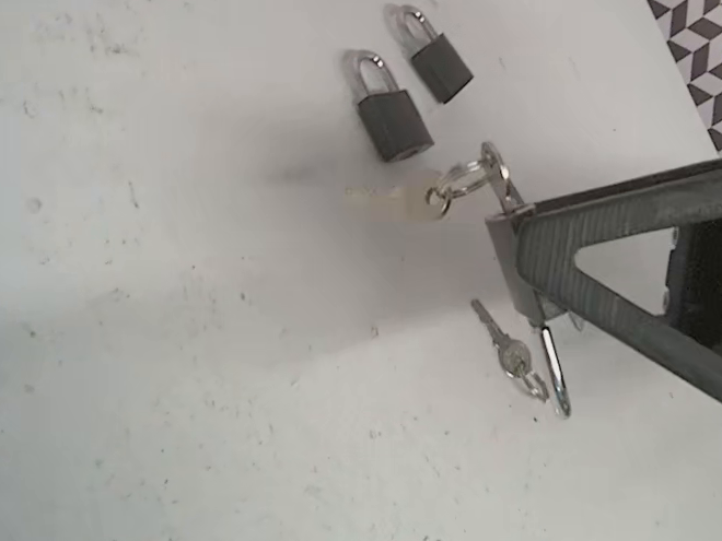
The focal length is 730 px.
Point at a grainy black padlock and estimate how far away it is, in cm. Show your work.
Location: (388, 113)
Opposite edges: (357, 51), (410, 157)
Apparent span = √((410 - 357)² + (157 - 51)²) = 119 px
Real span ≈ 5.8 cm
Depth = focal length × real span / apparent span = 730 × 5.8 / 119 = 35.6 cm
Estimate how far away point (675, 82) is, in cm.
68.9
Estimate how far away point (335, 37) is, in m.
0.35
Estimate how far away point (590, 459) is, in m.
0.35
